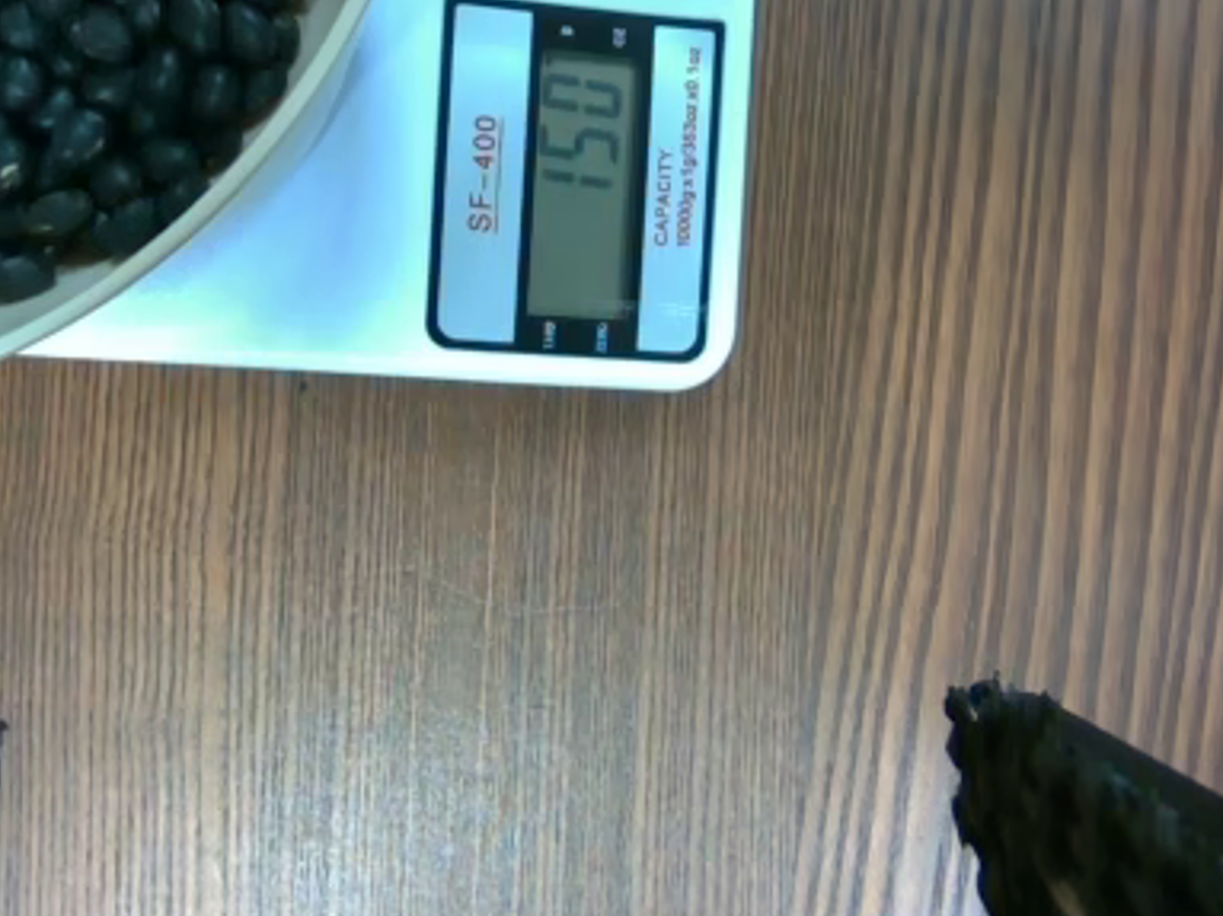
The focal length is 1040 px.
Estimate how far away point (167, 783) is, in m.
0.220
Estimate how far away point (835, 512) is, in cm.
22.3
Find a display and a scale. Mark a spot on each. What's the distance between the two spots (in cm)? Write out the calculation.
Display: at (579, 256), depth ≈ 20.2 cm
Scale: at (493, 240), depth ≈ 19.9 cm
Difference across the image ≈ 1.7 cm
Depth difference = 20.2 - 19.9 = 0.3 cm
Total distance = √(difference across the image² + depth difference²) = √(1.7² + 0.3²) = 1.7 cm
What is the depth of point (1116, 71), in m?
0.222
